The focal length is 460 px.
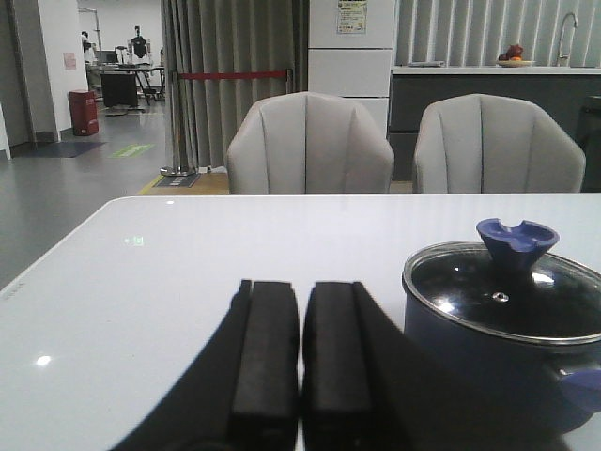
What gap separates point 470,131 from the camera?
139.3 centimetres

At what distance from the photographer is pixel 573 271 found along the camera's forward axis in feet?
1.348

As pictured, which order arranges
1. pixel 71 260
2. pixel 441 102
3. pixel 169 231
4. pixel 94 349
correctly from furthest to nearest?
1. pixel 441 102
2. pixel 169 231
3. pixel 71 260
4. pixel 94 349

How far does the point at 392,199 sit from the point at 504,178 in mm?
635

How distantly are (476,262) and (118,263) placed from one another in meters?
0.464

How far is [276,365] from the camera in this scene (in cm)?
8.0

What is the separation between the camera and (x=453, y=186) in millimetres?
1387

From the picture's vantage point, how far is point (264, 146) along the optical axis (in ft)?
4.496

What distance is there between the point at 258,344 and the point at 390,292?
0.497 m

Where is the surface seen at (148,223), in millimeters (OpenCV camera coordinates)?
(-259, 31, 784)

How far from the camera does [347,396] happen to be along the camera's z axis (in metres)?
0.076

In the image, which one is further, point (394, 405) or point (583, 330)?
point (583, 330)

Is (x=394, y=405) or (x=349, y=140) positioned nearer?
(x=394, y=405)

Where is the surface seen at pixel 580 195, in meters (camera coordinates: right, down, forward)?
(0.575, -0.018, 0.957)

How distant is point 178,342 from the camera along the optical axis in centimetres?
46.1

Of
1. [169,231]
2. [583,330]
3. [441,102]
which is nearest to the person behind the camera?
[583,330]

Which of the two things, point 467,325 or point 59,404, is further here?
point 59,404

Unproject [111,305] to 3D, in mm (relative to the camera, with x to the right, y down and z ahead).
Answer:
(-216, 115, 527)

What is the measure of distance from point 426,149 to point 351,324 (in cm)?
128.4

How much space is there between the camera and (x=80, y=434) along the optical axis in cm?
35.0

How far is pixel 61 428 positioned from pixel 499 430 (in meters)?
0.387

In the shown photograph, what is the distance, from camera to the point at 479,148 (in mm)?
1403
